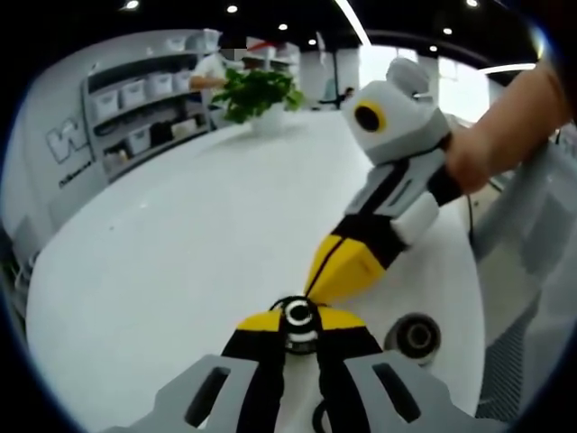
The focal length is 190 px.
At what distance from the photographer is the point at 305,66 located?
11.424 feet

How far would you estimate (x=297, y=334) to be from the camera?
0.357 ft

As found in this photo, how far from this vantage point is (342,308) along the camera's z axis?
0.458ft

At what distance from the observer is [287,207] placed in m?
0.262

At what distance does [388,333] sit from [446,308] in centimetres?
6.7

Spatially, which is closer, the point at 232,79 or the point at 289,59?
the point at 232,79

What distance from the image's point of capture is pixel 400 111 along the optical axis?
0.097 m

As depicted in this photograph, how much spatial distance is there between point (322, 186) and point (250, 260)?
17.4 centimetres

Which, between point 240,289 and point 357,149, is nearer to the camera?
point 240,289

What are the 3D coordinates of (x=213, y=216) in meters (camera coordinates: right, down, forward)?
(-0.120, -0.008, 0.262)

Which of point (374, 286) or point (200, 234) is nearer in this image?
point (374, 286)

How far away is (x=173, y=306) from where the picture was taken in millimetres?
145

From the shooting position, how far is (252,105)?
592mm

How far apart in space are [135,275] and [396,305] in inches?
11.42

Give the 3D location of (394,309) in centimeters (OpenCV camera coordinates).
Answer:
(8.1, 7.2, 13.0)

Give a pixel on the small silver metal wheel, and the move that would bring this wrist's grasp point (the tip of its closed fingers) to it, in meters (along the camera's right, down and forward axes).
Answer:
(298,316), offset (-0.001, 0.005, 0.002)

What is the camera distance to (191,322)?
0.436 feet

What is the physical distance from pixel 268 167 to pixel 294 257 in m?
0.259
